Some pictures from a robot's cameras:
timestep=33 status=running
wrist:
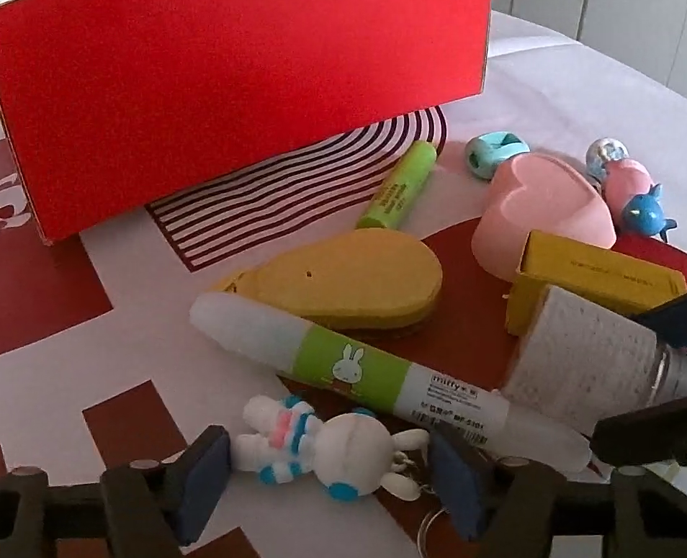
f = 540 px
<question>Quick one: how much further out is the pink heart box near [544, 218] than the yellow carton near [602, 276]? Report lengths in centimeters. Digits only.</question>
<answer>3</answer>
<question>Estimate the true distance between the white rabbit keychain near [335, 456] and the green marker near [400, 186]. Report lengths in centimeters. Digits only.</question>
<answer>14</answer>
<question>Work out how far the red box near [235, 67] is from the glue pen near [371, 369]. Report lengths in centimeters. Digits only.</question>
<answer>14</answer>
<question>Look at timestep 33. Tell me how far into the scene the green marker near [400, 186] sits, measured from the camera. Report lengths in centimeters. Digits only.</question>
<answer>25</answer>
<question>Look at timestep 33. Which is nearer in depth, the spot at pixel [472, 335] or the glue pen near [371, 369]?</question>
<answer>glue pen near [371, 369]</answer>
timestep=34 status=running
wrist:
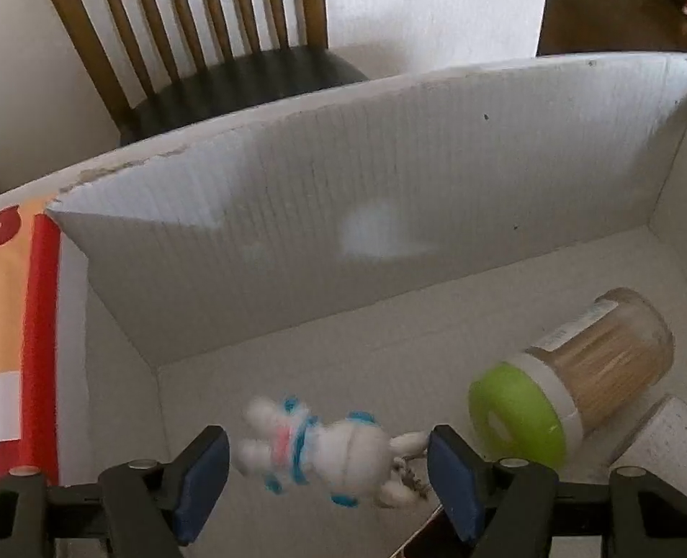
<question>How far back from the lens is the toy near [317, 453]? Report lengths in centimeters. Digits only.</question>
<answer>15</answer>
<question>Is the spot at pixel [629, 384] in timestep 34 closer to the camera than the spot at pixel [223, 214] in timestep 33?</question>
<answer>Yes</answer>
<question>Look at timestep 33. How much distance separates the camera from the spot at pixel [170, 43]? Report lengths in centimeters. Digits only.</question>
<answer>19</answer>
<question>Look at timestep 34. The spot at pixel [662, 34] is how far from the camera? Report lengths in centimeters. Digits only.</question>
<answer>171</answer>
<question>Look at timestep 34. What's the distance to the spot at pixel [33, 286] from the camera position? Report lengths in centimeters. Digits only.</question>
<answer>14</answer>
